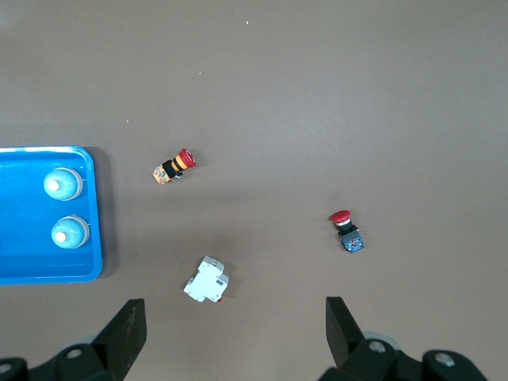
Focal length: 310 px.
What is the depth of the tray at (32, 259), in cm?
59.2
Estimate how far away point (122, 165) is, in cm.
59.8
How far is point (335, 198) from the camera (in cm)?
60.5
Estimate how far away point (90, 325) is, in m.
0.635
